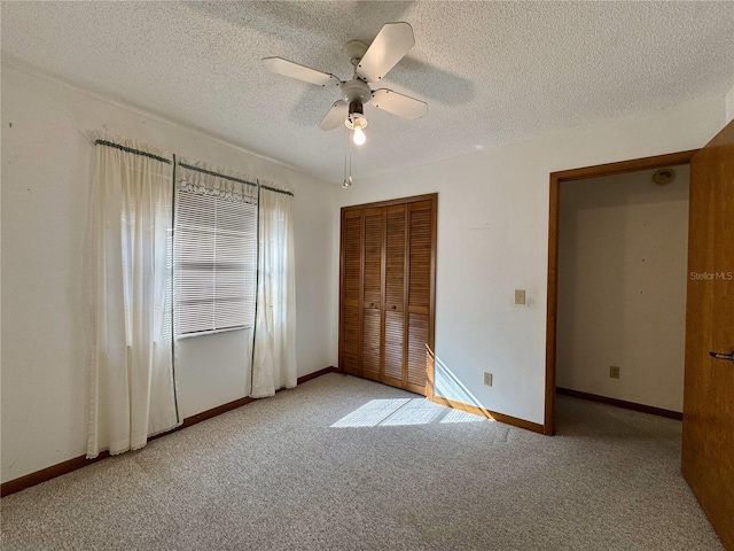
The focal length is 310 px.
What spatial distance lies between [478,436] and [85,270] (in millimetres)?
3091

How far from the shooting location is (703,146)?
79.3 inches

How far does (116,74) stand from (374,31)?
61.2 inches

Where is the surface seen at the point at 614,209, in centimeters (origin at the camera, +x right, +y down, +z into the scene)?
(253, -67, 319)

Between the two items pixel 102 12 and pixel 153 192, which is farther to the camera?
pixel 153 192

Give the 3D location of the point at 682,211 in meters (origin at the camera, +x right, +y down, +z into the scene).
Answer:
(2.92, -0.59, 2.88)

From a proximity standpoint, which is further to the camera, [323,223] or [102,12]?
[323,223]

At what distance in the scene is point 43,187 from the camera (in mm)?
1876

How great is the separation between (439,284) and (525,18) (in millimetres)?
2159

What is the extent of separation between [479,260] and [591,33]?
1755 millimetres

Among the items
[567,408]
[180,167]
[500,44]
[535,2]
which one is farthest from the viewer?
[567,408]

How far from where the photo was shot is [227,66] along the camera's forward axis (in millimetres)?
1726

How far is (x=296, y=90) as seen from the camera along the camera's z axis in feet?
6.34

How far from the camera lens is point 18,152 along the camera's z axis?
1.79 m

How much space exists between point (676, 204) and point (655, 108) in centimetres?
132

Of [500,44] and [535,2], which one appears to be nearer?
[535,2]

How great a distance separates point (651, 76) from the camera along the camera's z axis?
69.2 inches

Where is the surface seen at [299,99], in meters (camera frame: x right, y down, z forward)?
(-0.44, -1.15, 2.04)

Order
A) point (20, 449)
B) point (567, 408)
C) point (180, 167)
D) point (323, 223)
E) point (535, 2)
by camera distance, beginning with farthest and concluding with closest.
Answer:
point (323, 223)
point (567, 408)
point (180, 167)
point (20, 449)
point (535, 2)

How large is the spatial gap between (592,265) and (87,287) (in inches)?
173

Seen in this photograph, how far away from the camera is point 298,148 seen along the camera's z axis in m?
2.91

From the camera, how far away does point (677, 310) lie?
2889 mm

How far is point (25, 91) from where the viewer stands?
1.80 metres
